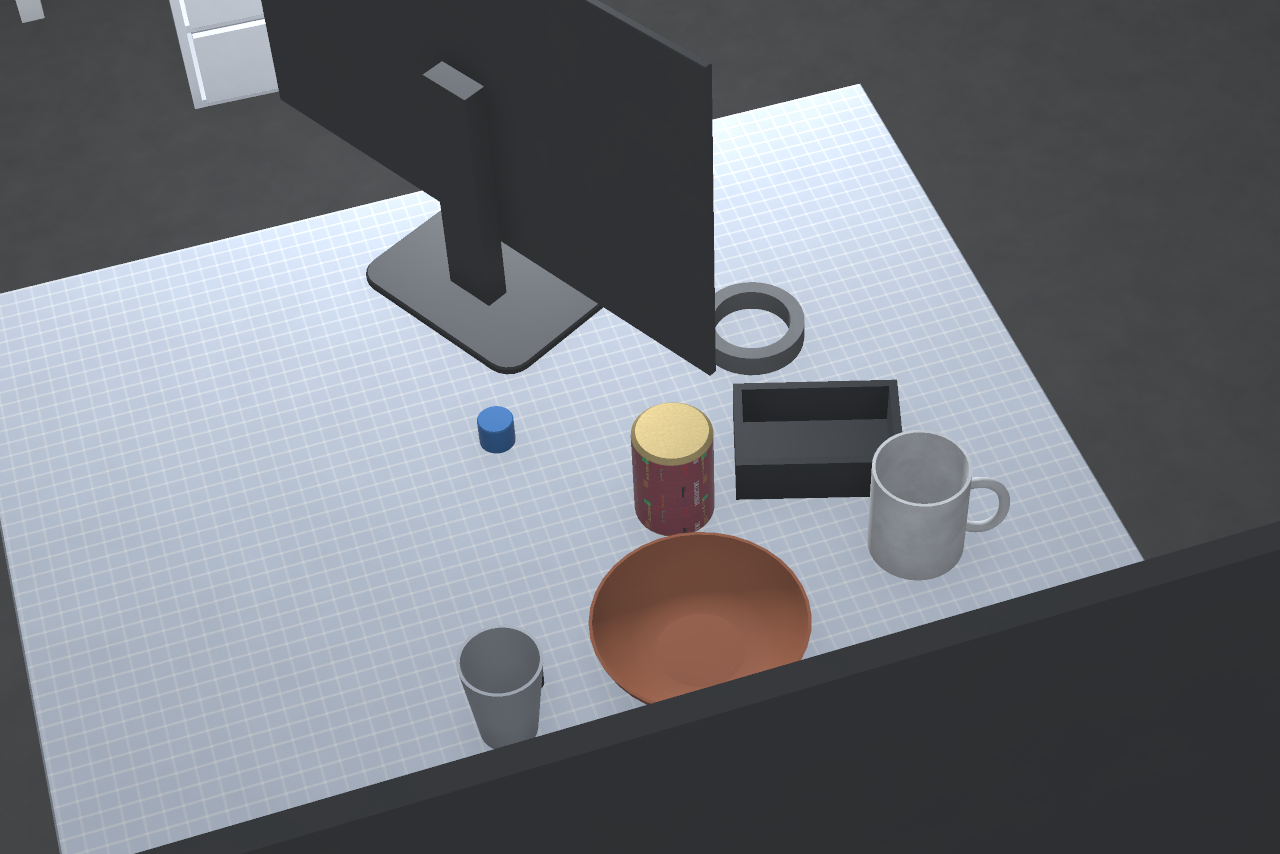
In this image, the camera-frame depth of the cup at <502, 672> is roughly 1.99 m.
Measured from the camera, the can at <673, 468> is 2.06 m away.
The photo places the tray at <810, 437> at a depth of 2.20 m.
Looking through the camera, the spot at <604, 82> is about 1.99 m away.
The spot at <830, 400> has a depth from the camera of 2.20 m.
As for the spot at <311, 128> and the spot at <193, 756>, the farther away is the spot at <311, 128>.
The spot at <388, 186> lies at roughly 3.60 m from the camera.
